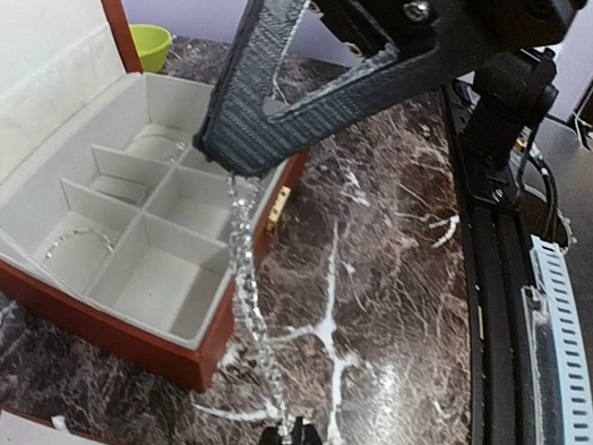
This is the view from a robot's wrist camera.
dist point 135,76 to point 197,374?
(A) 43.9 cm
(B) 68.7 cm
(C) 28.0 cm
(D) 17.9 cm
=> (C) 28.0 cm
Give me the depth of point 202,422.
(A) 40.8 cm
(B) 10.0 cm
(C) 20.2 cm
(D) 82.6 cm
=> (C) 20.2 cm
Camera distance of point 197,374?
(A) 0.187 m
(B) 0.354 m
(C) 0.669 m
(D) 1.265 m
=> (A) 0.187 m
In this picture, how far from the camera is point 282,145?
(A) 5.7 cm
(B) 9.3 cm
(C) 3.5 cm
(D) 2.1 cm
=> (B) 9.3 cm
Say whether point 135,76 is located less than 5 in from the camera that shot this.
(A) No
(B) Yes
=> (A) No
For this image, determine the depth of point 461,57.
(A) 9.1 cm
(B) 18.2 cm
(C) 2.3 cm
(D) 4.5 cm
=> (A) 9.1 cm
